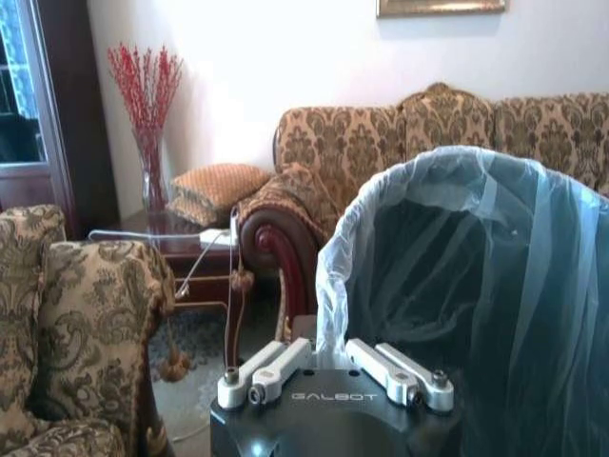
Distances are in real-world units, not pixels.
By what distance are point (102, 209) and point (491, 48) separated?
2.73m

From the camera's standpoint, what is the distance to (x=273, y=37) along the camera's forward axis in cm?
203.2

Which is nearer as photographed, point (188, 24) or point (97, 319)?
point (97, 319)

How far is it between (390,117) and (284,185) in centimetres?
81.8

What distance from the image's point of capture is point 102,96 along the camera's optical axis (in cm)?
205.4

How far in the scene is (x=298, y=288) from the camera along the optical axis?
1.30m

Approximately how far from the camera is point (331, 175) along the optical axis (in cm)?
180.9

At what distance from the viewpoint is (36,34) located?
160.2 cm

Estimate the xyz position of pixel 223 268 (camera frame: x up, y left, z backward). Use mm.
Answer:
(-120, 377, -1374)

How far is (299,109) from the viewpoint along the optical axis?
185.0 cm

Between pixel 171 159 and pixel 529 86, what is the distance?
8.185ft

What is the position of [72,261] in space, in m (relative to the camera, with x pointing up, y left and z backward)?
(-0.058, 0.611, -0.798)

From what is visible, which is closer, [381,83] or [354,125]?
[354,125]

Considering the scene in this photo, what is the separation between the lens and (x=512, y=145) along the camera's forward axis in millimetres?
1828

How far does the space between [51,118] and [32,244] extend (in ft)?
4.23

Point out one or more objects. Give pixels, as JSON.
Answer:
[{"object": "liner", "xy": [418, 190]}]

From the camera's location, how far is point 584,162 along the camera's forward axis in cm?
179.9
